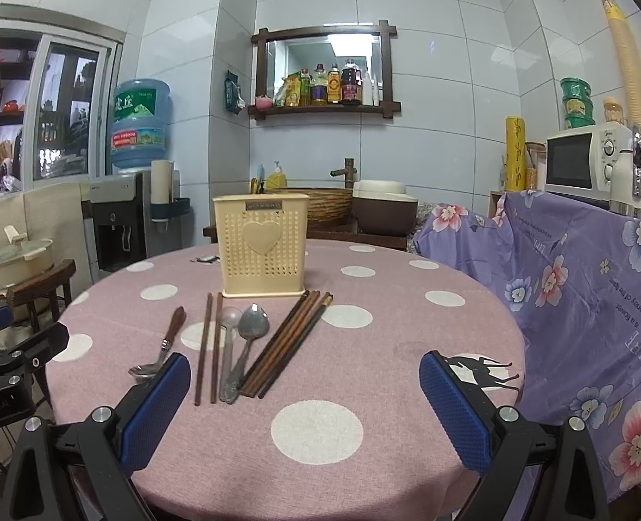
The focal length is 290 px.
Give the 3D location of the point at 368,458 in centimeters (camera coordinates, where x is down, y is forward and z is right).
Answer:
(13.8, 16.3, 3.6)

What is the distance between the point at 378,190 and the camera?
2.976 feet

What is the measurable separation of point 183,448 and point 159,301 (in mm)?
303

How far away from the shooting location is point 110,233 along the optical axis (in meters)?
0.961

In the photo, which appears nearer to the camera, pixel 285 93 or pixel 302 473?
pixel 302 473

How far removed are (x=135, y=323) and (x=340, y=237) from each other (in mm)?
755

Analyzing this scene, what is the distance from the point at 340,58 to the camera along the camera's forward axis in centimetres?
122.1

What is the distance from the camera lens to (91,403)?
17.1cm

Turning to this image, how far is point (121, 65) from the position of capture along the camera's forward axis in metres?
0.898

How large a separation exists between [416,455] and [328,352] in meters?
0.156

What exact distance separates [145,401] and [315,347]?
25.0 cm

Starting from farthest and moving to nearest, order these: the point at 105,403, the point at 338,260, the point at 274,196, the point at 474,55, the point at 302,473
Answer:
the point at 474,55 → the point at 338,260 → the point at 274,196 → the point at 105,403 → the point at 302,473

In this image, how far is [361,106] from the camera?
1.192 metres

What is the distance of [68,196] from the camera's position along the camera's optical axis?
0.810 metres

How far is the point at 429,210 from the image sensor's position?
3.561 ft

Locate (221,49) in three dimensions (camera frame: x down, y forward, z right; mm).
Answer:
(-971, 980, -433)

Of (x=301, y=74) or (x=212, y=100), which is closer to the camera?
(x=212, y=100)

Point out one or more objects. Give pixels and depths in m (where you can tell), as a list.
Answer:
- microwave [586, 163]
- wooden-handled spoon [166, 345]: 0.279 m
- purple floral cloth [581, 298]
- cream perforated utensil holder [263, 246]: 0.415 m
- round pink polka-dot table [396, 344]: 0.315 m
